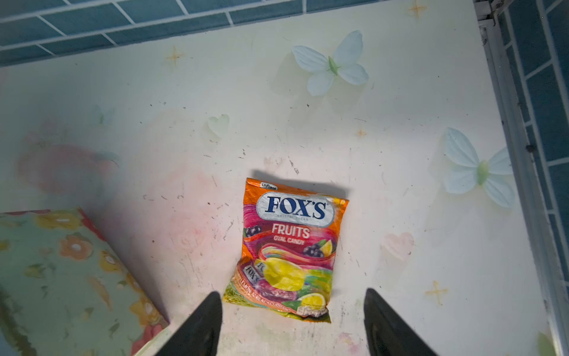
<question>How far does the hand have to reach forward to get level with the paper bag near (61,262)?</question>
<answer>95 mm</answer>
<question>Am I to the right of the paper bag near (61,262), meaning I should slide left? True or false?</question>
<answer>true</answer>
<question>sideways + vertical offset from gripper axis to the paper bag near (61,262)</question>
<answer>237 mm left and 72 mm down</answer>
